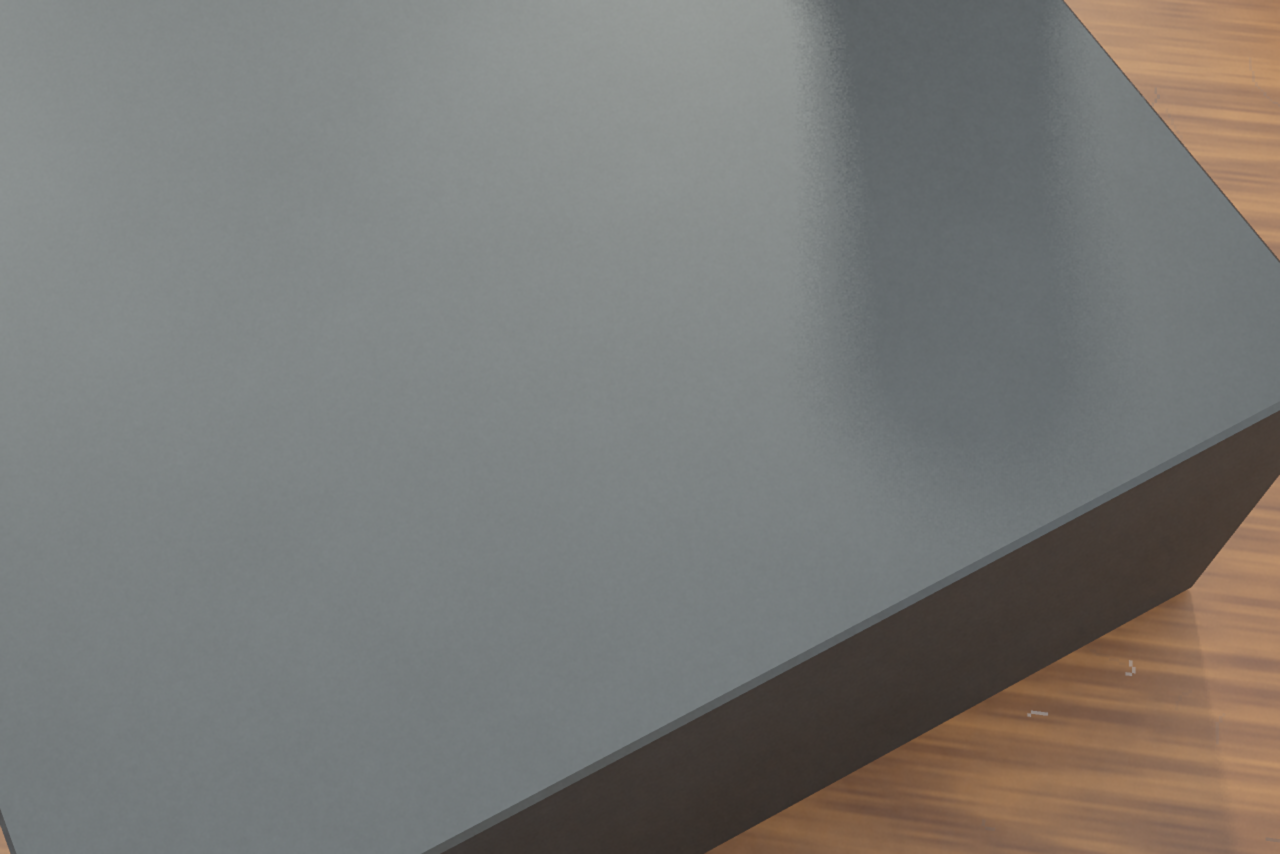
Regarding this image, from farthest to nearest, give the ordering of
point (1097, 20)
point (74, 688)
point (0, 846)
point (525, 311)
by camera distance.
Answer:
point (1097, 20), point (0, 846), point (525, 311), point (74, 688)

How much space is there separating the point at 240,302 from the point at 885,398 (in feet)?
0.273

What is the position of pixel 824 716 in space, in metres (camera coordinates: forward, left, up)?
(0.222, -0.025, -0.039)

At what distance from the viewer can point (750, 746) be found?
8.47 inches

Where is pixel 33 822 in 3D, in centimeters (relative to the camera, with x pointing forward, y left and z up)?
(18.5, 6.8, -4.4)

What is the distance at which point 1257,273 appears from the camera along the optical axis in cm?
21.3

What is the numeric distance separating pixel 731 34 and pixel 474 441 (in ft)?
0.232

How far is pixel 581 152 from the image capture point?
22.4 centimetres

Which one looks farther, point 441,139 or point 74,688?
point 441,139

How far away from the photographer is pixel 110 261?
21.8cm

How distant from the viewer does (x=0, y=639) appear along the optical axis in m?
0.195

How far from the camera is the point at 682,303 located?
21.3 centimetres

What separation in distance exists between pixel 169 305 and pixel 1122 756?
0.163 meters

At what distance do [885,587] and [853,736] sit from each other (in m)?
0.054

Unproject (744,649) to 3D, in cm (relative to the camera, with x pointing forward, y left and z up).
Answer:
(19.3, -1.2, -2.6)

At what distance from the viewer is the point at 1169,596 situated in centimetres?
27.6

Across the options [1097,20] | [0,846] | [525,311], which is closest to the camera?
[525,311]

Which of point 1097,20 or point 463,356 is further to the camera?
point 1097,20

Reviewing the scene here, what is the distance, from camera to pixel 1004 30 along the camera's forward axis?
23.1cm

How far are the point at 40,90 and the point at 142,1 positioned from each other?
2.0 centimetres

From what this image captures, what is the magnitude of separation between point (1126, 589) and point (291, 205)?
0.135 meters

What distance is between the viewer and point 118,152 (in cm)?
22.5

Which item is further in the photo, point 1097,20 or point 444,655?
point 1097,20
